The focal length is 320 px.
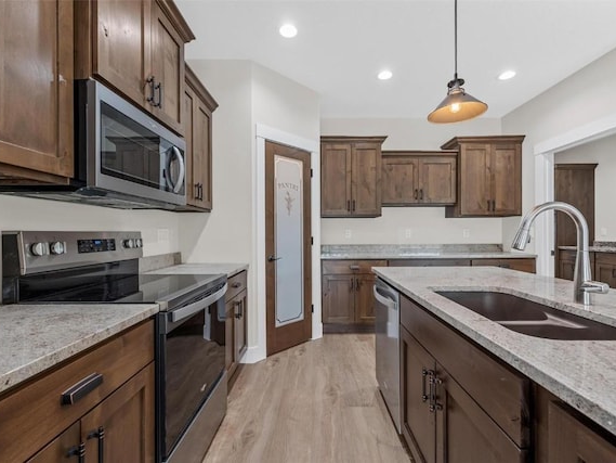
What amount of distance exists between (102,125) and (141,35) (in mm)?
597

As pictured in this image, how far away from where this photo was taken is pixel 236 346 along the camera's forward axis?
2.55 metres

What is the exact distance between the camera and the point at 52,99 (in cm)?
107

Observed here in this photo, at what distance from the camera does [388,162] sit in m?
4.21

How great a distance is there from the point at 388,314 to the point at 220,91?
2.50 metres

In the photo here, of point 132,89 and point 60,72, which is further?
point 132,89

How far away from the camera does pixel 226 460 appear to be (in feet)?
5.67

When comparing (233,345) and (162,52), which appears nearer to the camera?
(162,52)

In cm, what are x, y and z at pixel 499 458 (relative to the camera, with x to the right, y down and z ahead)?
(49, 58, 82)

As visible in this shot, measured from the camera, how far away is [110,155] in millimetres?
1268

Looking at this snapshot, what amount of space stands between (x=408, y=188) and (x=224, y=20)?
282 cm

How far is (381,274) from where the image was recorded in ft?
7.01

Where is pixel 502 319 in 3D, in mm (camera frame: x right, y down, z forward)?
(952, 427, 1547)

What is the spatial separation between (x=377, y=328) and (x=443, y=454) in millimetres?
1109

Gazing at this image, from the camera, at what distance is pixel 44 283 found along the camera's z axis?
4.42ft

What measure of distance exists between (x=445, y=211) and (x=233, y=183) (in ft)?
9.94

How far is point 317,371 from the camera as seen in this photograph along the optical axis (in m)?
2.79

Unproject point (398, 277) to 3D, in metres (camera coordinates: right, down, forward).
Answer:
(0.55, 0.28, 1.94)

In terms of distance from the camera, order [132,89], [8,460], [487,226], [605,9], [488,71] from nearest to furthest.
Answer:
[8,460]
[132,89]
[605,9]
[488,71]
[487,226]

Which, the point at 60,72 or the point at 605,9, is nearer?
the point at 60,72

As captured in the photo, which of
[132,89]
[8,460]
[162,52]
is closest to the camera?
[8,460]

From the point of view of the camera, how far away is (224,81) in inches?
121

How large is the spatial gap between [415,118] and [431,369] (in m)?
4.01
